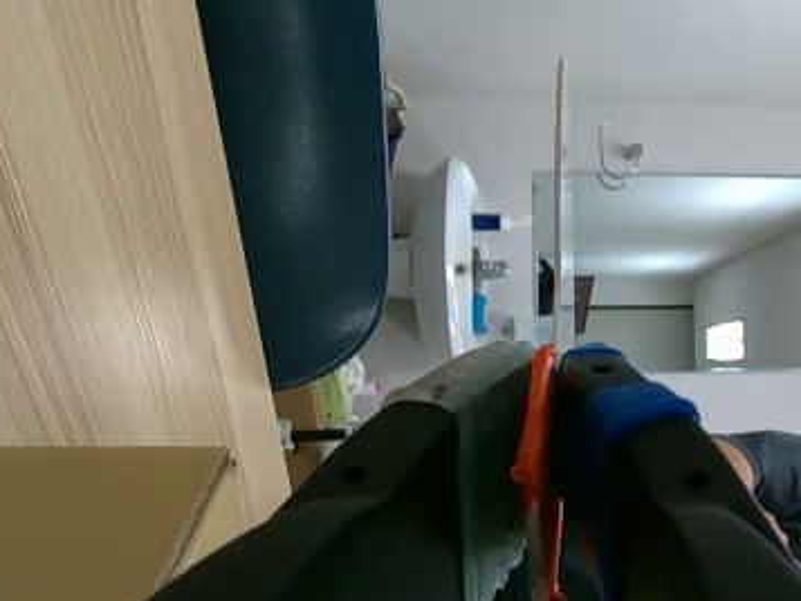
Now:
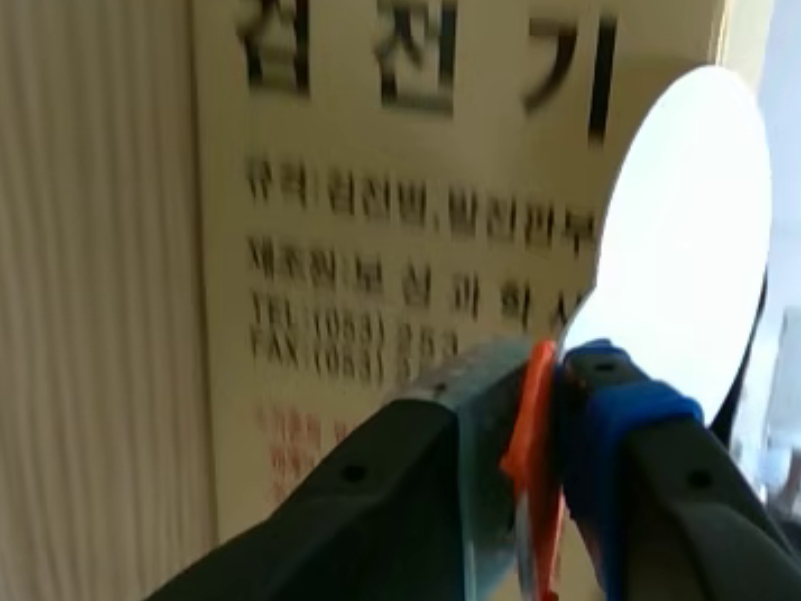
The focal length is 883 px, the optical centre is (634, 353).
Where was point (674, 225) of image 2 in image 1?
out of view
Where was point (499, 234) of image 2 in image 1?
out of view
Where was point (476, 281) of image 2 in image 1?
out of view
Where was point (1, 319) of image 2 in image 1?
out of view
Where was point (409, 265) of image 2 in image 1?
out of view
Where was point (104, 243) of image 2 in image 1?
out of view
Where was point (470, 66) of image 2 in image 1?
out of view
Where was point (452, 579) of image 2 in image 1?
on the gripper
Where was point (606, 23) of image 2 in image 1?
out of view
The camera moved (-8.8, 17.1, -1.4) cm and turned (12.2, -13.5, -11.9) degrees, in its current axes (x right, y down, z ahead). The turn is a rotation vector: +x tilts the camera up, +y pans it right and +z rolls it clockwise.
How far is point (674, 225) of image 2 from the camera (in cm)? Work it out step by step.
In image 1: out of view, so can't triangulate
Depth by eye ≈ 15.3 cm
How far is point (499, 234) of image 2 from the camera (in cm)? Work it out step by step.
In image 1: out of view, so can't triangulate
Depth by eye ≈ 16.4 cm
